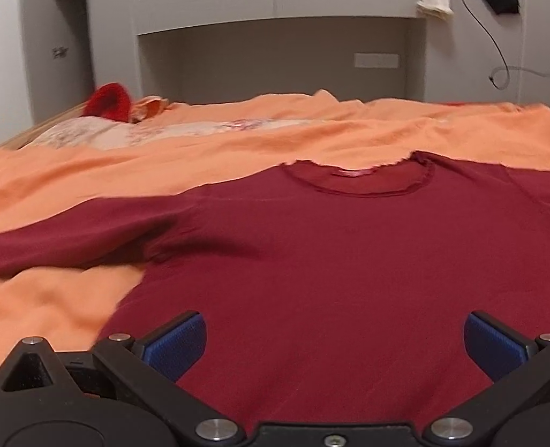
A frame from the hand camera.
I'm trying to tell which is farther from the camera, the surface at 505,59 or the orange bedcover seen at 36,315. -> The surface at 505,59 is the more distant one.
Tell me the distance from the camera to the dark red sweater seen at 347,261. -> About 319 millimeters.
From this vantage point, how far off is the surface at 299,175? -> Its depth is about 464 millimeters.
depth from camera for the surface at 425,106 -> The surface at 425,106 sits about 1174 millimeters away.
